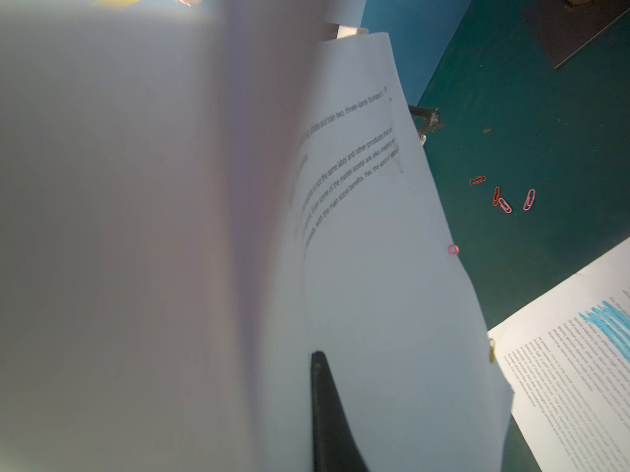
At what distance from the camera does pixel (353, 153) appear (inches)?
4.8 in
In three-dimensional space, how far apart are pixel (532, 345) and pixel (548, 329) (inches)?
1.1 in
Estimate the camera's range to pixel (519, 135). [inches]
16.2 in
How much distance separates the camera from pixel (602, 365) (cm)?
29.3 cm
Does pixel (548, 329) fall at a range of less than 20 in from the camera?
yes
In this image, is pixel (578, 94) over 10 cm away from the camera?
yes
